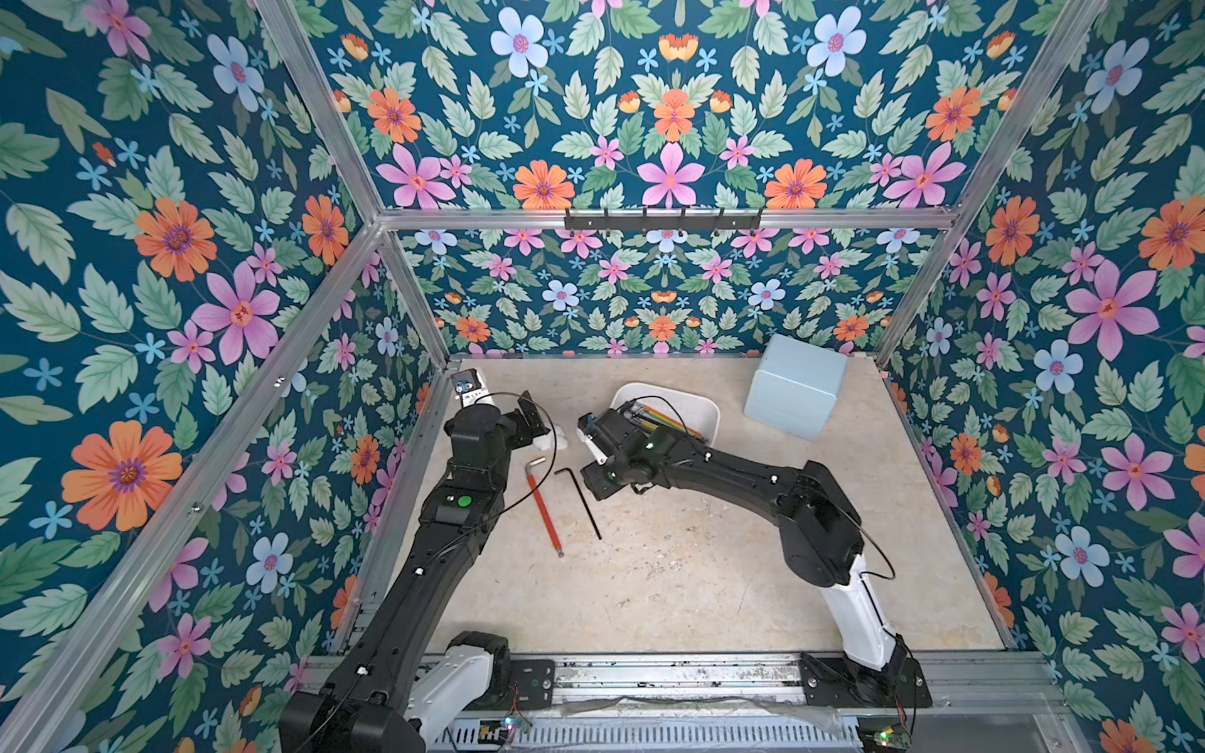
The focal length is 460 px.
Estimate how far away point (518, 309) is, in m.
1.153
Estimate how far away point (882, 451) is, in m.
1.048
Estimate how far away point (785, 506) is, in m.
0.527
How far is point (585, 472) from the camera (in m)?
0.808
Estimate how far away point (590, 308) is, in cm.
115.5
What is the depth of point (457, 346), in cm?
124.3
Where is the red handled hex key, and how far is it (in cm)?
(530, 479), 99.4 cm
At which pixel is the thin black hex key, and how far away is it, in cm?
(582, 497), 96.8 cm
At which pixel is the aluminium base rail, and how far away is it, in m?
(814, 690), 0.742 m
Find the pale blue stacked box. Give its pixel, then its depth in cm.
(797, 387), 94.9 cm
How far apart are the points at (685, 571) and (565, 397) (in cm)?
50.2
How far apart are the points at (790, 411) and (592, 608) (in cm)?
55.0
